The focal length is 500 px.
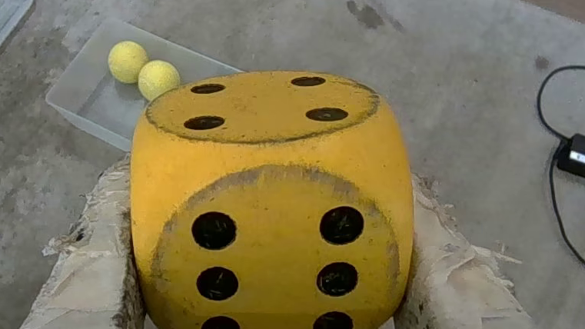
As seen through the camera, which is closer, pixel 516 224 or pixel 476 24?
pixel 516 224

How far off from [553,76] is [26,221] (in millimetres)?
868

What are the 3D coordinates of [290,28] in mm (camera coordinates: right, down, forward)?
(-7, -235, 887)

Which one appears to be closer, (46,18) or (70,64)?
(70,64)

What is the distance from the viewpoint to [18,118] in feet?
2.570

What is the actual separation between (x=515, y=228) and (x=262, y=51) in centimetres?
48.1

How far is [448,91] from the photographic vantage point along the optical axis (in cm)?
84.5

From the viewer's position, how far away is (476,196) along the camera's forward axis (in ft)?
2.523

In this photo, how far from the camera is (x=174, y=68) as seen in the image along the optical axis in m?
0.780

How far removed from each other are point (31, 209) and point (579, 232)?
31.93 inches

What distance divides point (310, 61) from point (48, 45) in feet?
1.519

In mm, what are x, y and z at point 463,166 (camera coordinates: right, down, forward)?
(254, 5, 789)

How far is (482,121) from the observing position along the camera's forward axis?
2.704 feet

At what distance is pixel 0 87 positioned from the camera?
80.8 centimetres

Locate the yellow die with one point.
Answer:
[270, 217]

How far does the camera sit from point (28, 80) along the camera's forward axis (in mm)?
817

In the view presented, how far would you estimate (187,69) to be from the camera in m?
0.770
